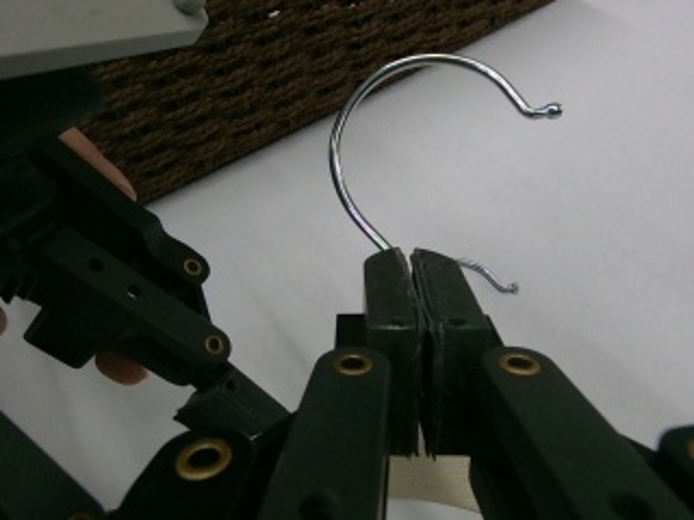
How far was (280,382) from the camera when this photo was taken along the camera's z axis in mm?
192

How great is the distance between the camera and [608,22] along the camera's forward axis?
0.310 metres

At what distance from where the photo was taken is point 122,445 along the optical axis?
185 mm

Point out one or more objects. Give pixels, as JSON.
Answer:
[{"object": "wire hook", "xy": [337, 152]}]

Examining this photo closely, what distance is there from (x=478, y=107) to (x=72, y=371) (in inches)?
9.82

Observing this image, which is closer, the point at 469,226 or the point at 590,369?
the point at 590,369

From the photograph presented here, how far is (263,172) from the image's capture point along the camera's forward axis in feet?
0.866

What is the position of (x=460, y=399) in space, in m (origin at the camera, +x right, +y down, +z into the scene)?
(0.018, 0.023, 0.075)

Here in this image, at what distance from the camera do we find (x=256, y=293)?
0.218 metres

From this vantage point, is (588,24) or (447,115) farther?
(588,24)

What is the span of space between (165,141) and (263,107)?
5.2cm

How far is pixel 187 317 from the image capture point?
4.79 inches

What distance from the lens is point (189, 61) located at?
21.6cm

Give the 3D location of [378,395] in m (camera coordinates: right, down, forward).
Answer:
(0.004, 0.018, 0.062)

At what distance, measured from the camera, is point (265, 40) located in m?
0.228

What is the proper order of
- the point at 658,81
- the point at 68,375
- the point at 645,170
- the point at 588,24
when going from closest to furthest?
the point at 68,375, the point at 645,170, the point at 658,81, the point at 588,24

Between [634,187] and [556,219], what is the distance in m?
0.046

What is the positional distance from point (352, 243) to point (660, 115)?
0.188 m
